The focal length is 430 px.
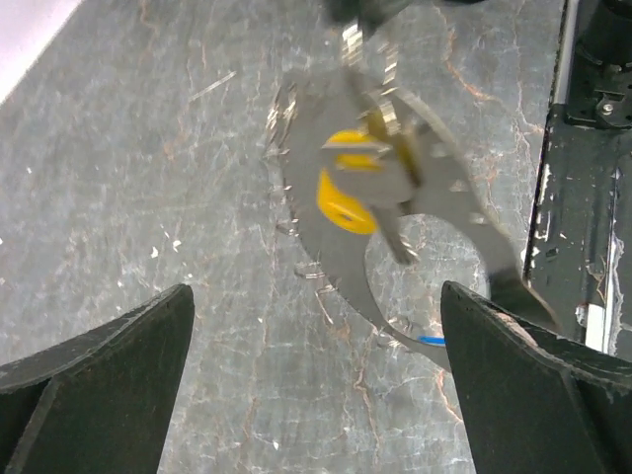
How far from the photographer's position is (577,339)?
334 mm

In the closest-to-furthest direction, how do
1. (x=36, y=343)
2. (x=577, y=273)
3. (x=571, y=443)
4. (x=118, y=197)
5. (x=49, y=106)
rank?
(x=571, y=443)
(x=577, y=273)
(x=36, y=343)
(x=118, y=197)
(x=49, y=106)

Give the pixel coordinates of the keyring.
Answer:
(463, 203)

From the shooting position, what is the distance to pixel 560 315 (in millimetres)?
343

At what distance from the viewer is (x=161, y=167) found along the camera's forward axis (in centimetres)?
49.4

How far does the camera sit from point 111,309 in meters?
0.423

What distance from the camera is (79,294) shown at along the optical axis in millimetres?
438

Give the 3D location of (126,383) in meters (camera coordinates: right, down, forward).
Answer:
(-0.044, 0.034, 0.098)

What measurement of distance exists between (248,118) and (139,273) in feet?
0.699

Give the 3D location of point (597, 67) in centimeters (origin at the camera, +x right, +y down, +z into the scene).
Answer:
(28.8, -17.3, 43.0)

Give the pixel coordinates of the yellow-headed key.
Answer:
(346,213)

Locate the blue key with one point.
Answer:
(431,341)

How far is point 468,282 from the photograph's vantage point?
1.213 ft

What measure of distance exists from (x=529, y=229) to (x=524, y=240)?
0.014 metres

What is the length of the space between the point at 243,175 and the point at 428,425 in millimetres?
304

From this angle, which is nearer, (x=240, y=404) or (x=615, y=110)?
(x=240, y=404)

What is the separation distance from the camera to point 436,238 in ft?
1.292

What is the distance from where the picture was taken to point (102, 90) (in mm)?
575

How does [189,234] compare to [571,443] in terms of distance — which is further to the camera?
[189,234]

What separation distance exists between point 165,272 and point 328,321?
0.176 metres
